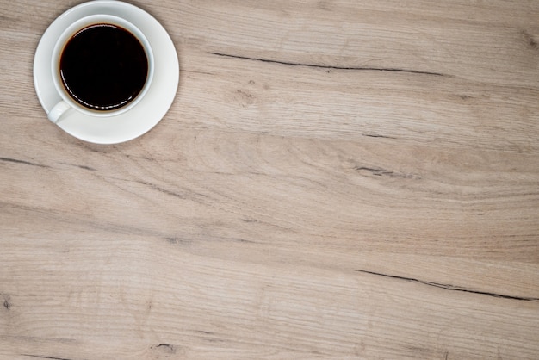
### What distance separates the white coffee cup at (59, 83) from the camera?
70.0cm.

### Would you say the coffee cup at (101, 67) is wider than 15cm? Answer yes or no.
No.

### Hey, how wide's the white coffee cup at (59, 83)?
9.0cm.

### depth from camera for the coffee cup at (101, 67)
70.3cm.

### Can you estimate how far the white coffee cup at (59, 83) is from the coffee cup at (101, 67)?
3.9cm.

